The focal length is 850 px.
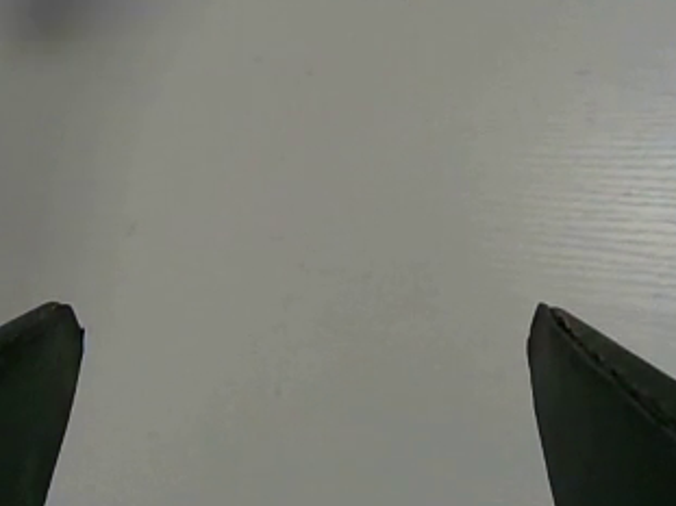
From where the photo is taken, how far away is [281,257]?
1.409 feet

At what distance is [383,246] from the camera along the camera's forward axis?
0.40 meters

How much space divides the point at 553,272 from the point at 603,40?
0.331 ft

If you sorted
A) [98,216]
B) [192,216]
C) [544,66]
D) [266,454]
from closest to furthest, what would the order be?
1. [544,66]
2. [266,454]
3. [192,216]
4. [98,216]

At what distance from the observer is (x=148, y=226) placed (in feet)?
1.59

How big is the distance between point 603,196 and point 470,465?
12.4 cm

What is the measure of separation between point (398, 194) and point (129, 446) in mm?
204

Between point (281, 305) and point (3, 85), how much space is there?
0.985 feet

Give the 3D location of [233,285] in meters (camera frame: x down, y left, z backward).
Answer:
(0.017, 0.054, -0.444)

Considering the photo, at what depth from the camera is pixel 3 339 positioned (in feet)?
0.39

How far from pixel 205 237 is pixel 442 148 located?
14.4 centimetres

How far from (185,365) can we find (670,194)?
0.26 metres

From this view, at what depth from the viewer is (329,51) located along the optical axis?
43.6 centimetres

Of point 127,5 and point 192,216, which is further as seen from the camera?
point 127,5

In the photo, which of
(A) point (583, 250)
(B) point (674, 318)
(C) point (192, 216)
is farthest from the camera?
(C) point (192, 216)

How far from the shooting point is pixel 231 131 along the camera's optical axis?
463 mm

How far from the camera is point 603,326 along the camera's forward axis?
336mm

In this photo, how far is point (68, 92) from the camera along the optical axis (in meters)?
0.55

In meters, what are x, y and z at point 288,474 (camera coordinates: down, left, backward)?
(0.104, 0.023, -0.404)

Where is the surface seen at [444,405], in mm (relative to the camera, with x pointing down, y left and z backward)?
(65, -46, -367)

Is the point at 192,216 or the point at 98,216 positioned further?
the point at 98,216

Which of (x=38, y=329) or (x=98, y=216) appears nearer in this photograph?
(x=38, y=329)

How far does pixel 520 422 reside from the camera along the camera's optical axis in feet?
1.14
